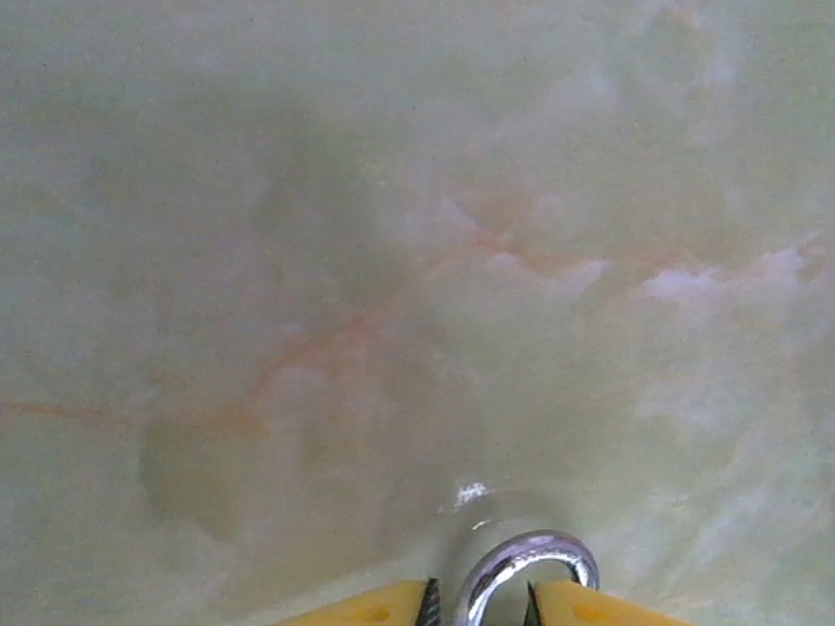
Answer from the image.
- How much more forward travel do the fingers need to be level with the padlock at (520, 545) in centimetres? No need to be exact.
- 1 cm
